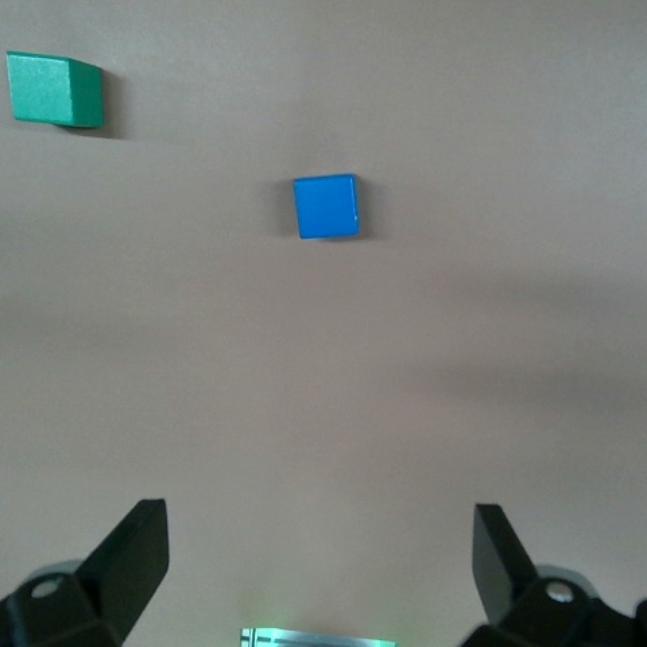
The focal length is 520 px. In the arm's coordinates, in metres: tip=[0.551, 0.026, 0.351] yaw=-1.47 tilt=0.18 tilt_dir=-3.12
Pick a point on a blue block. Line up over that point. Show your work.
Blue block: at (326, 206)
Spot straight below the gripper: (350, 281)
Gap right in the picture ≈ -0.018 m
Gap up in the picture ≈ 0.074 m
Picture right, in the arm's axes = (cos(yaw), sin(yaw)) = (cos(-1.47), sin(-1.47)) = (0.101, -0.995)
Picture up, in the arm's axes = (-sin(yaw), cos(yaw)) = (0.995, 0.101)
Move = gap right × picture right + gap up × picture up = -0.018 × (0.101, -0.995) + 0.074 × (0.995, 0.101) = (0.072, 0.025) m
New position = tip + move = (0.551, 0.026) + (0.072, 0.025) = (0.623, 0.051) m
Length of the move = √(0.072² + 0.025²) = 0.076 m
Lined up already (within 0.02 m)? 0.076 ≥ 0.02, so no
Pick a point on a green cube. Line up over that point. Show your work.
Green cube: at (54, 90)
Spot straight below the gripper: (350, 281)
Gap right in the picture ≈ -0.227 m
Gap up in the picture ≈ 0.167 m
Picture right, in the arm's axes = (cos(yaw), sin(yaw)) = (cos(-1.47), sin(-1.47)) = (0.101, -0.995)
Picture up, in the arm's axes = (-sin(yaw), cos(yaw)) = (0.995, 0.101)
Move = gap right × picture right + gap up × picture up = -0.227 × (0.101, -0.995) + 0.167 × (0.995, 0.101) = (0.143, 0.243) m
New position = tip + move = (0.551, 0.026) + (0.143, 0.243) = (0.694, 0.269) m
Length of the move = √(0.143² + 0.243²) = 0.282 m
Lined up already (within 0.02 m)? 0.282 ≥ 0.02, so no
